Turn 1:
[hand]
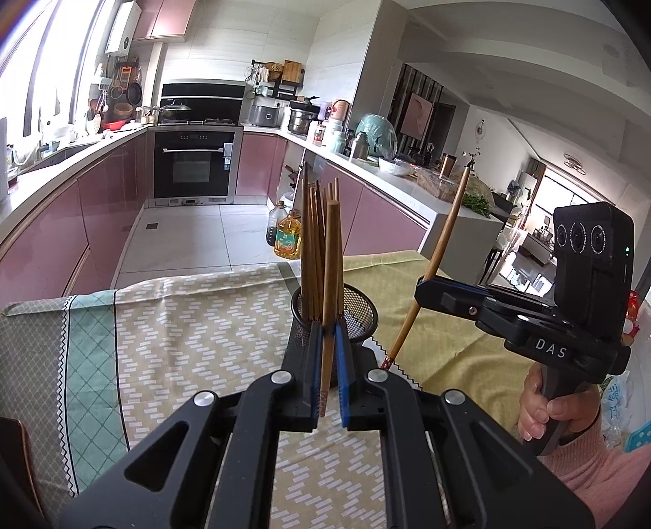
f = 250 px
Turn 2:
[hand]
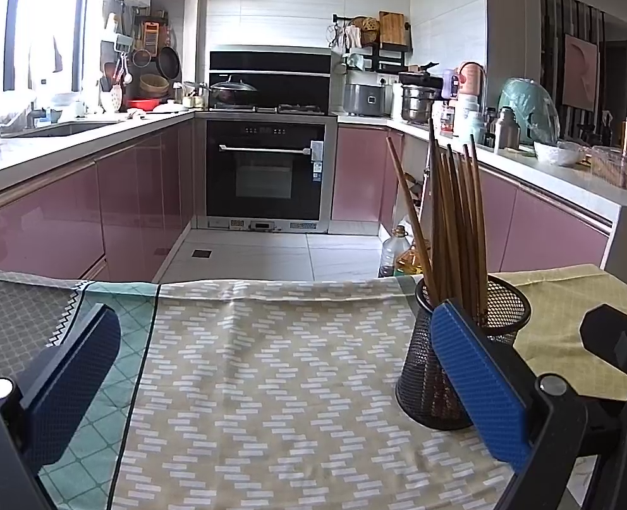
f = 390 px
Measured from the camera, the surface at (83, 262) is 940 mm away.
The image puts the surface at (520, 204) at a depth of 1005 mm.
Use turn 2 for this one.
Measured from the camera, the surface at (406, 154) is 2133 mm away.
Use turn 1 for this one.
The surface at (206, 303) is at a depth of 315 mm.
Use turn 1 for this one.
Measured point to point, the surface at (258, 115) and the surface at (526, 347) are 2538 mm apart.
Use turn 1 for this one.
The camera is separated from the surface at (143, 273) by 1241 mm.
